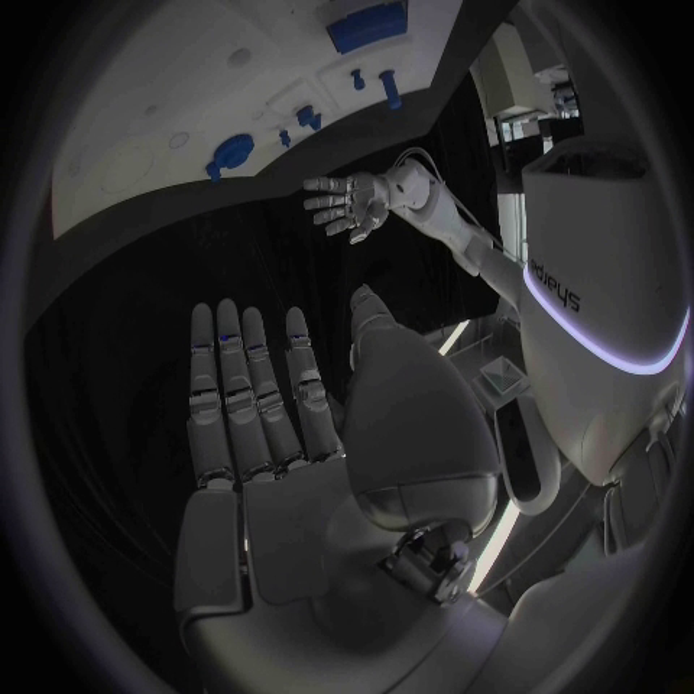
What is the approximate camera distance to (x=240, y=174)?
0.302m

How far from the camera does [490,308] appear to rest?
134.1 centimetres

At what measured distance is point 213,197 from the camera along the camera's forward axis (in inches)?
12.35

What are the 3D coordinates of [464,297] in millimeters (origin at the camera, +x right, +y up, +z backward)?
(999, 323, -1387)

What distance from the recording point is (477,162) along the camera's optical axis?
0.915 meters

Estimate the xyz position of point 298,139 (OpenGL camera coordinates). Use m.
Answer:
(-0.084, 0.316, -0.286)

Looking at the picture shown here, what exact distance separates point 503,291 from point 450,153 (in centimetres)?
111.8

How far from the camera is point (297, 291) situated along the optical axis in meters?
0.898

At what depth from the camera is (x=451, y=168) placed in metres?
1.010

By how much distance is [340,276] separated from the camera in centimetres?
96.0

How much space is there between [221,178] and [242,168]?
0.042m

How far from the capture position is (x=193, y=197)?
0.253 meters

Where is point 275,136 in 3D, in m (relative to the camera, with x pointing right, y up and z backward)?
(-0.111, 0.278, -0.239)

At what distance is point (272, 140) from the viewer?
248 millimetres
